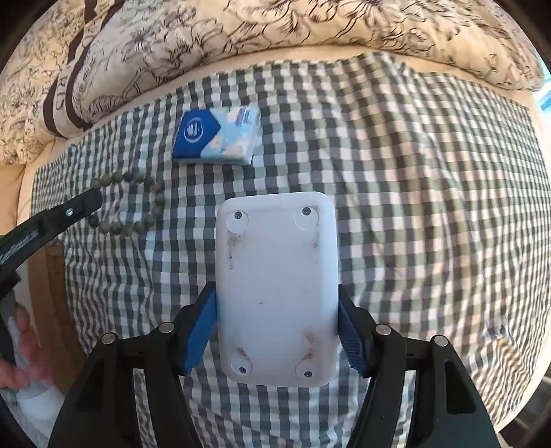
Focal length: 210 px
Input: With the gripper opened to 3 cm, will the white rounded plastic box fit between the fingers?
Output: no
Input: how far is the white rounded plastic box @ (275,286) from the cloth @ (413,206) in real life
Output: Roughly 13 cm.
Input: Report the depth value at the white rounded plastic box.
Output: The white rounded plastic box sits about 10 cm away.
Input: How far away from the viewer does the cloth sit?
Output: About 15 cm from the camera.
